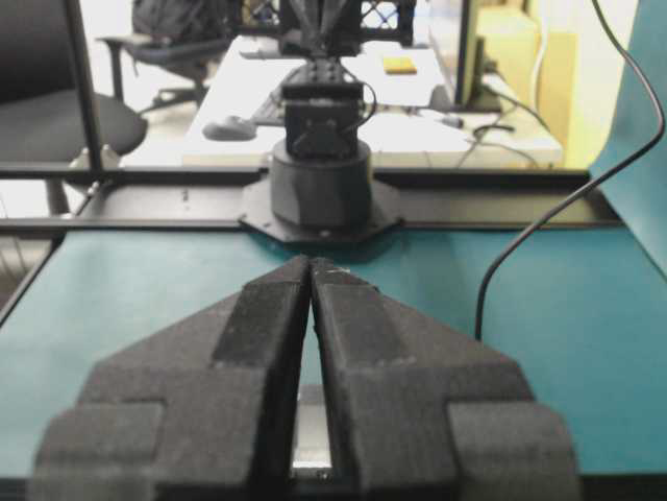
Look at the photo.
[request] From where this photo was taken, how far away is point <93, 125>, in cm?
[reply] Roughly 88.2 centimetres
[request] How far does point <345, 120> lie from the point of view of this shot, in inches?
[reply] Roughly 26.6 inches
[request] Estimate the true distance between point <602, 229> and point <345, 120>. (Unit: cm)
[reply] Roughly 37.9 centimetres
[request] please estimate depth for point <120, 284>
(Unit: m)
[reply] Roughly 0.701 metres
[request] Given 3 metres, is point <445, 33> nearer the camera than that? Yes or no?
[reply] Yes
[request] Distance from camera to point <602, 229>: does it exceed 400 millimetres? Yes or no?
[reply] Yes
